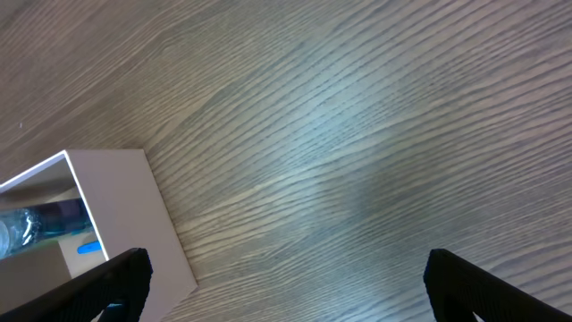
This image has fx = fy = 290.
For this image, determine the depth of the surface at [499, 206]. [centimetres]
Maybe 27.5 cm.
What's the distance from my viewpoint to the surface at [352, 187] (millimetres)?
Around 308 mm.
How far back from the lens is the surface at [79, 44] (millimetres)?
Looks like 387 mm.
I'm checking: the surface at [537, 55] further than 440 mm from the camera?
no
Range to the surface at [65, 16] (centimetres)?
The surface at [65, 16] sits about 39.1 cm away.
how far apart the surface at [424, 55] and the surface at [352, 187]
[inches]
Best guess: 6.0 in.
